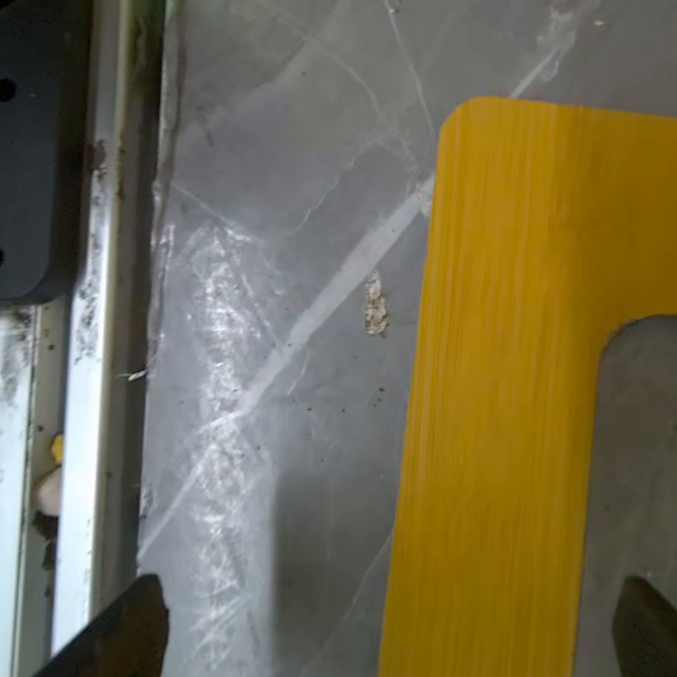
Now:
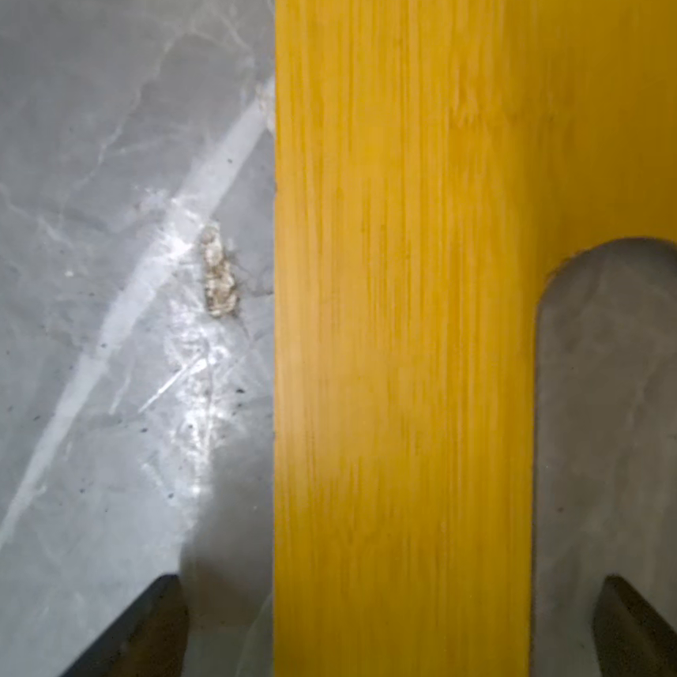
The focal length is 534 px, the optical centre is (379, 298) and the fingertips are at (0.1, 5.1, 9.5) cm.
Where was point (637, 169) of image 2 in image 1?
[675, 269]
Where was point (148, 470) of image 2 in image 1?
[309, 438]
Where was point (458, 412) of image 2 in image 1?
[539, 423]
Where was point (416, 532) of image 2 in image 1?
[501, 506]
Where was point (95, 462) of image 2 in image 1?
[271, 428]
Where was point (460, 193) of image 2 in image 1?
[552, 270]
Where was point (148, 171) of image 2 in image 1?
[337, 231]
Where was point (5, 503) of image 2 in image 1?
[203, 450]
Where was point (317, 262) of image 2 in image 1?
[449, 306]
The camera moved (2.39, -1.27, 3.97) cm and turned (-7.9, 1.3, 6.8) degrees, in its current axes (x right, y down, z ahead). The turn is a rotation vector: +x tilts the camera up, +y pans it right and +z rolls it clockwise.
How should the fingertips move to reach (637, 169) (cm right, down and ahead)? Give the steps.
Match in image 1: (675, 269)
Lens distortion: small
With the camera's turn undone = (675, 269) rotated by (7.9, -1.3, -6.8) degrees = (656, 160)
Parallax in x = 656 − 637 = 19 px
Pixels from centre = 656 − 379 = 277 px
Depth = (focal length × move right − pixels from centre × move ahead) ÷ parallax = (534 × 2.39 − 277 × 3.97) ÷ 19 = (1276.26 − 1099.69) ÷ 19 = 176.57 ÷ 19 = 9.3 cm
Right of the camera ≈ 4.5 cm
Down from the camera ≈ -2.1 cm
From the fingertips = (right, down, depth) − fingertips = (4.5, -2.1, 9.3) − (0.1, 5.1, 9.5) = (4.4, -7.2, -0.2) cm
If I closed now, would that point be between the fingertips? no
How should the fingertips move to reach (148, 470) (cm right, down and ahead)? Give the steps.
Match in image 1: (309, 438)
Lens distortion: small
With the camera's turn undone = (309, 438) rotated by (7.9, -1.3, -6.8) degrees = (311, 370)
Parallax in x = 311 − 148 = 163 px
Pixels from centre = 311 − 379 = -68 px
Depth = (focal length × move right − pixels from centre × move ahead) ÷ parallax = (534 × 2.39 − (-68) × 3.97) ÷ 163 = (1276.26 − (-269.96)) ÷ 163 = 1546.22 ÷ 163 = 9.5 cm
Right of the camera ≈ -4.1 cm
Down from the camera ≈ 2.9 cm
From the fingertips = (right, down, depth) − fingertips = (-4.1, 2.9, 9.5) − (0.1, 5.1, 9.5) = (-4.2, -2.2, 0.0) cm
If I closed now, would that point be between the fingertips? no
